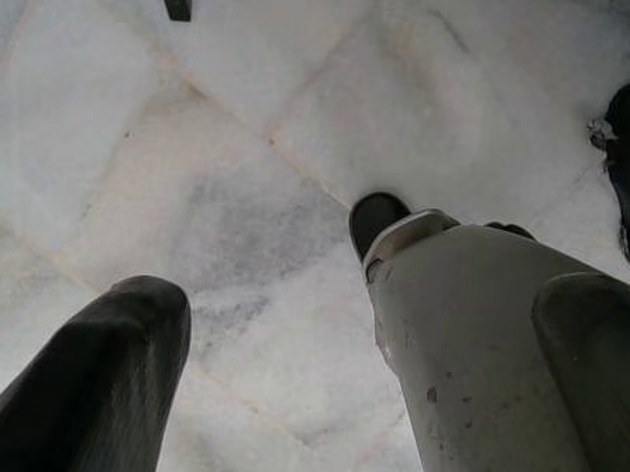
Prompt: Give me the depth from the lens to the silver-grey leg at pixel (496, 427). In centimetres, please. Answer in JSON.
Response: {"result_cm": 10.5}

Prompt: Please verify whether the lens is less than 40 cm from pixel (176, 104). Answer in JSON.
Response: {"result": false}

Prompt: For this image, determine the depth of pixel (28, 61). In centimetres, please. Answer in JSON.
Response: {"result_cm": 59.3}

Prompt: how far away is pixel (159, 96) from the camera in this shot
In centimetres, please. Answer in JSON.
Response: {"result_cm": 59.1}

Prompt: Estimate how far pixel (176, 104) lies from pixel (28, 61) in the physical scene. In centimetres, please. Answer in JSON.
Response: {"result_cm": 15.5}

